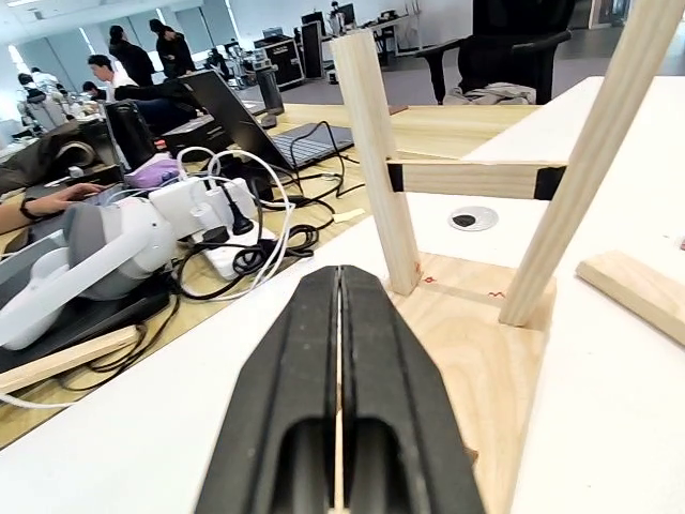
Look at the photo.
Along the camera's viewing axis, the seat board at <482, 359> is 0.23 metres out.
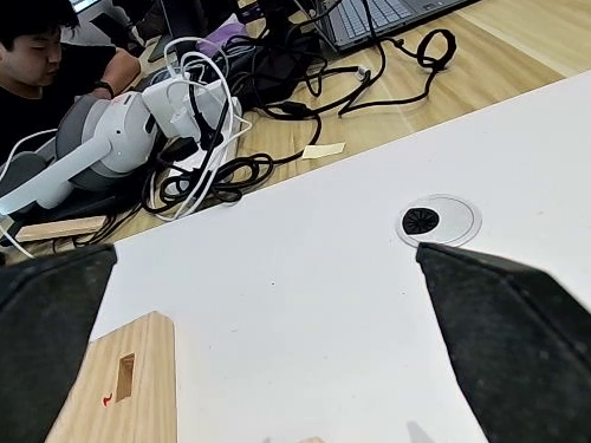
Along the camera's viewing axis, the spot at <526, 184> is 0.28 metres out.
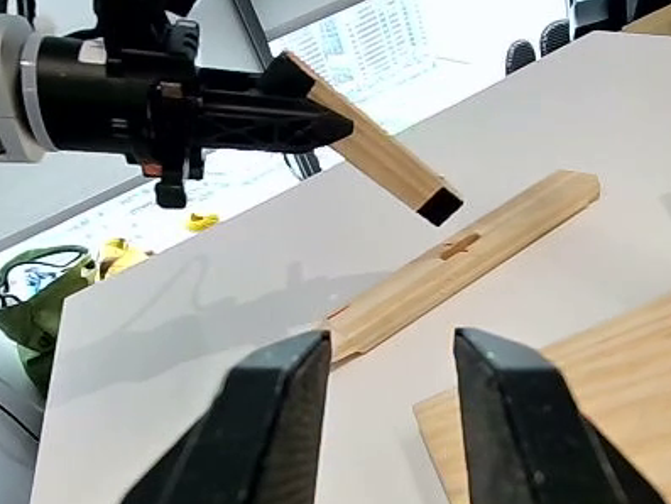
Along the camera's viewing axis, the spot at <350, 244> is 0.45 metres out.
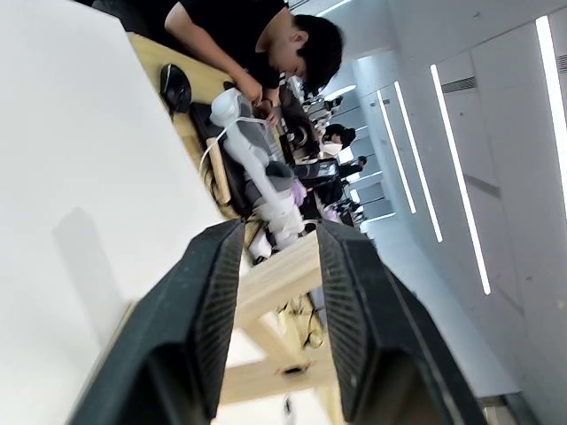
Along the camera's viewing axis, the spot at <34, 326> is 0.20 metres out.
